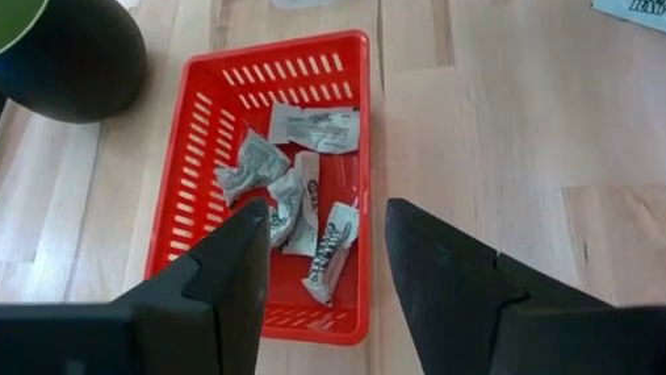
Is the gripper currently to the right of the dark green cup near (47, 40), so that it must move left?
yes

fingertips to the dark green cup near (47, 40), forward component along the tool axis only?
~167 millimeters

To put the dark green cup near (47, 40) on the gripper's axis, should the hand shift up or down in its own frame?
up

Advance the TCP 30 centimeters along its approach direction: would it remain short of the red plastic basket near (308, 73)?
no

